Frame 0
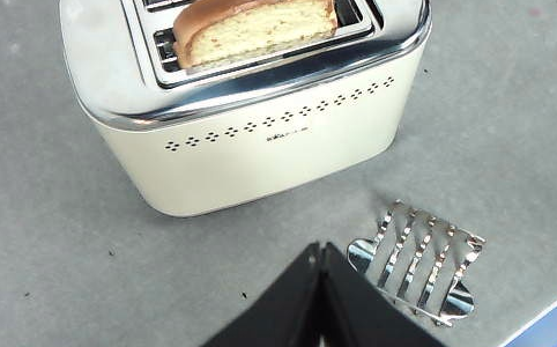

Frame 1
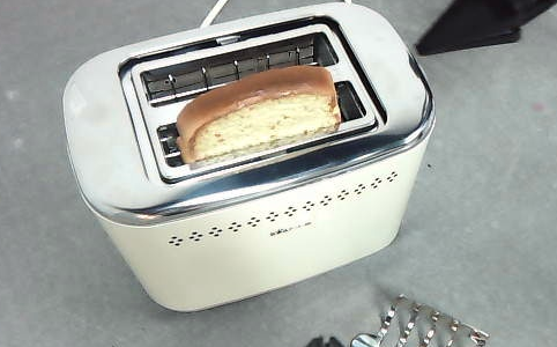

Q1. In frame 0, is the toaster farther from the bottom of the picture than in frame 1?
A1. yes

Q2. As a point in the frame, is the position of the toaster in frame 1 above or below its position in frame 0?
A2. below

